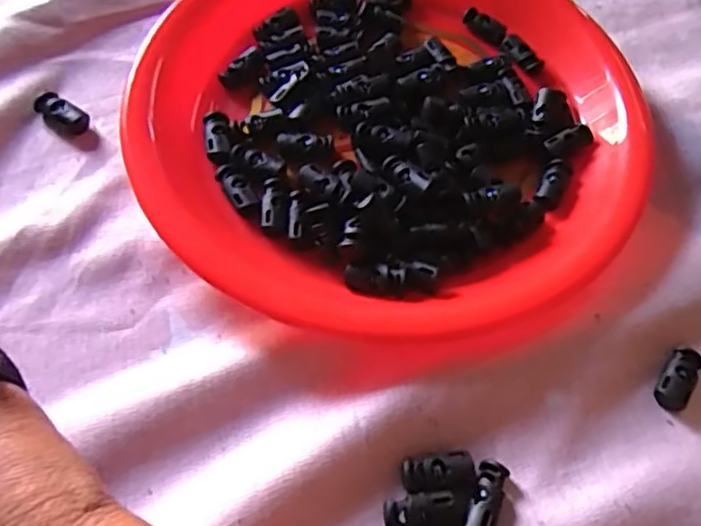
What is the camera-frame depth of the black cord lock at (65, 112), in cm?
32.2
